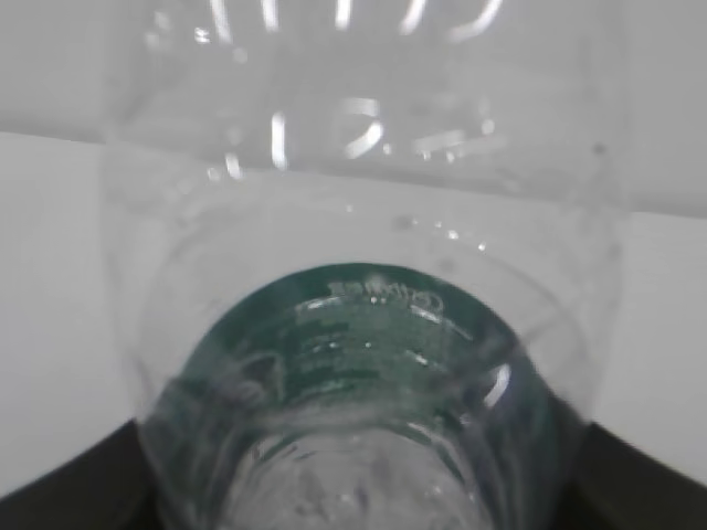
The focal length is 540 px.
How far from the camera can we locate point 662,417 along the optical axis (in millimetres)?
203

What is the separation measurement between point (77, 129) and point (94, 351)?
262 mm

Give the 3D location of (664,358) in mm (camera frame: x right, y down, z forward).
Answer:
(129, 48, 230)

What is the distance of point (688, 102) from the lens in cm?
31.0

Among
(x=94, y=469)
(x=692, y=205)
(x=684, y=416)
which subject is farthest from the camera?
(x=692, y=205)

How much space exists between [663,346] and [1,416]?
0.870ft

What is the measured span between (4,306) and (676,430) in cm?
28.5

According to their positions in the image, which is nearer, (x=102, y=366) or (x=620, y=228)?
(x=102, y=366)

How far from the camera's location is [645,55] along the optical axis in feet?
0.99

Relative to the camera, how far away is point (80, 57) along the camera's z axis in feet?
1.28

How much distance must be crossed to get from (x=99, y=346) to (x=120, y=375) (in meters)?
0.02

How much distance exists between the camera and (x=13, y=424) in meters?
0.20

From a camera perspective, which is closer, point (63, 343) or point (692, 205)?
point (63, 343)

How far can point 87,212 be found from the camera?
32.5 cm

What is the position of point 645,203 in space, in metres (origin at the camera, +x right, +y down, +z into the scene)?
(0.185, -0.026, 0.349)

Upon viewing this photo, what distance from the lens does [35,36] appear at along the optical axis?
0.39m

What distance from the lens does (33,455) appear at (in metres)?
0.18
